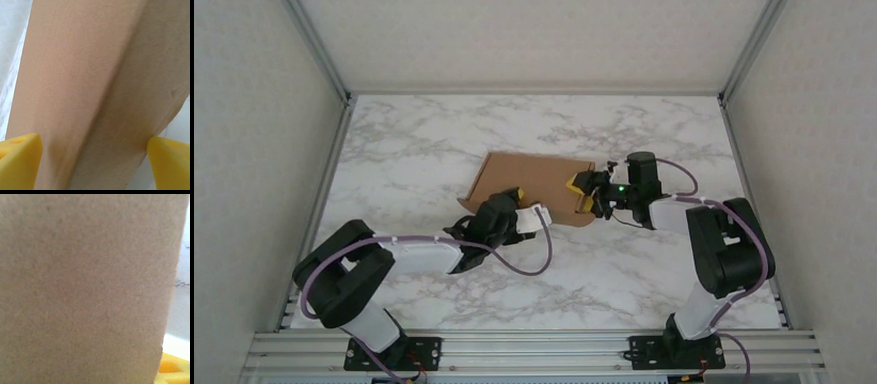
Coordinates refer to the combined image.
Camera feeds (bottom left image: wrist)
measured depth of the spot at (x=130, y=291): 5 cm
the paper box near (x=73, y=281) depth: 4 cm
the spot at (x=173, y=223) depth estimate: 5 cm
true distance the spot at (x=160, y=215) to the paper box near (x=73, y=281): 3 cm
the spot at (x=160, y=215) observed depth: 4 cm
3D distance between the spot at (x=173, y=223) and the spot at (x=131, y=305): 3 cm
